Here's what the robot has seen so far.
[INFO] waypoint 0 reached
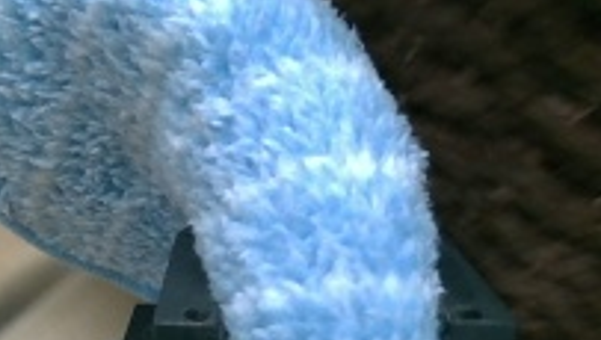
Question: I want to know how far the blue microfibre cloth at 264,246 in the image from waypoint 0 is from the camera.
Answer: 2.8 inches

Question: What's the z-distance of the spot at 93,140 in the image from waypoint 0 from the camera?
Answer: 3.7 inches

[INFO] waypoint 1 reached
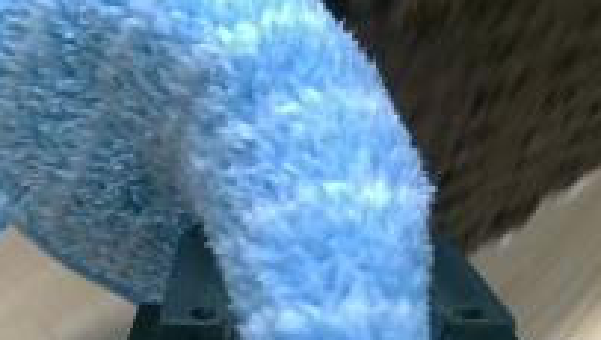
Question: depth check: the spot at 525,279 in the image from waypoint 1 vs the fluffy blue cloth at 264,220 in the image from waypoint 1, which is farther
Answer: The spot at 525,279 in the image from waypoint 1

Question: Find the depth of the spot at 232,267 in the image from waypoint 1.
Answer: 3.0 inches

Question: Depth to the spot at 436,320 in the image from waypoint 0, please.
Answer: 3.0 inches

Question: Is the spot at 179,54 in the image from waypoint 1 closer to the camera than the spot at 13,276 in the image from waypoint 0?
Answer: Yes

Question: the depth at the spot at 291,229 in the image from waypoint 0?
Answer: 2.8 inches

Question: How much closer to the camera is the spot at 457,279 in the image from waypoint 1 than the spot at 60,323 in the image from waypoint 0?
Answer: 2.9 inches

